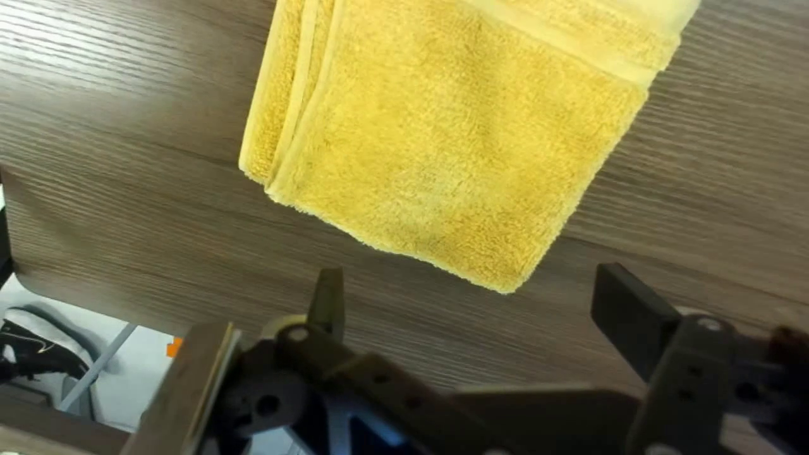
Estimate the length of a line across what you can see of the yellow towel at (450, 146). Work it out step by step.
Physical span ≈ 19.4 cm
Edges: (242, 146), (614, 146)
Span in the image = 614 − 242 = 372 px
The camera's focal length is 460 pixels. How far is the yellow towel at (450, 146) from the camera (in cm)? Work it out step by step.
Distance = focal length × physical span / span in the image = 460 × 19.4 / 372 = 24.0 cm
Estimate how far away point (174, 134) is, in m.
0.282
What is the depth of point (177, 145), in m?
0.285
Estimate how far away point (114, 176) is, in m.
0.302
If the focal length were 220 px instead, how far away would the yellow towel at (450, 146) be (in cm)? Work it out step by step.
Distance = focal length × physical span / span in the image = 220 × 19.4 / 372 = 11.5 cm
